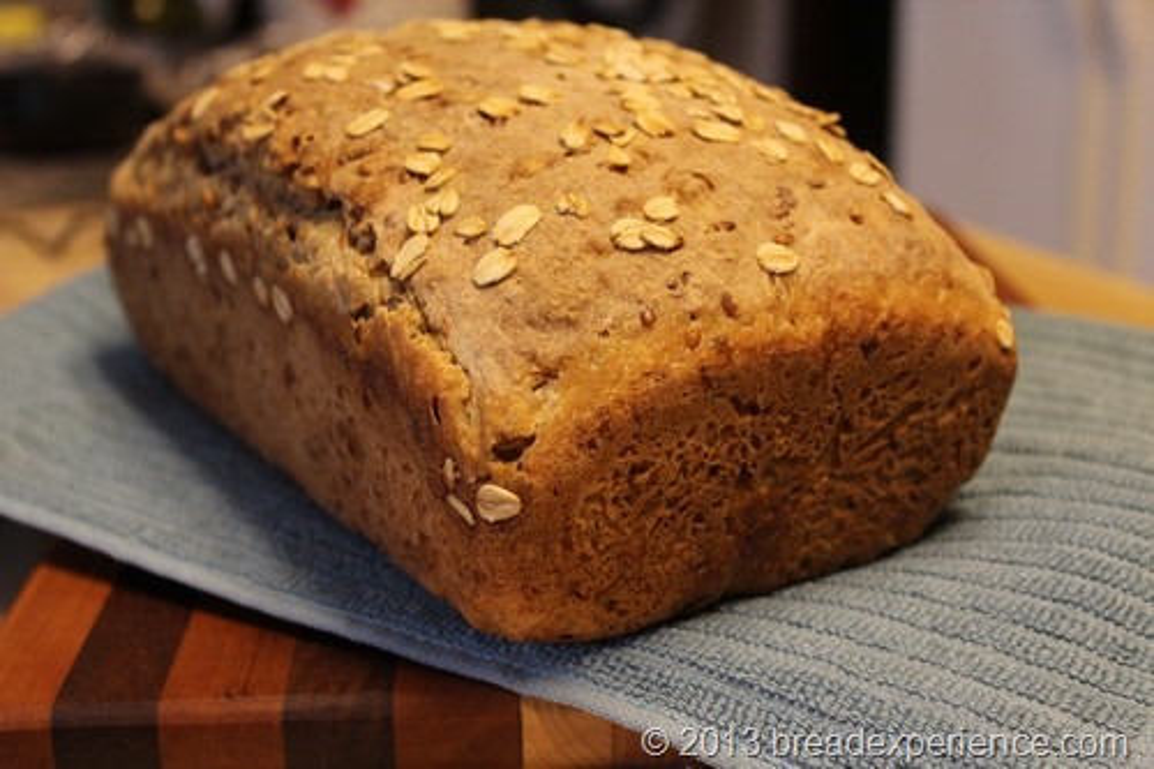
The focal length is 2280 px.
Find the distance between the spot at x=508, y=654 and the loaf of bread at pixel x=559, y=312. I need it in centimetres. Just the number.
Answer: 7.1
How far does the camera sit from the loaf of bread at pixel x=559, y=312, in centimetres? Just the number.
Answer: 45.1
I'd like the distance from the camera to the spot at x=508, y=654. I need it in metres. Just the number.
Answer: 0.463
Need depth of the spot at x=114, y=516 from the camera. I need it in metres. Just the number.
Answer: 0.532
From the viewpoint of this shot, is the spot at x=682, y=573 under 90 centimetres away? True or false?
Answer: true
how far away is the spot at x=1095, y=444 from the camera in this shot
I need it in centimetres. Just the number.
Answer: 52.2
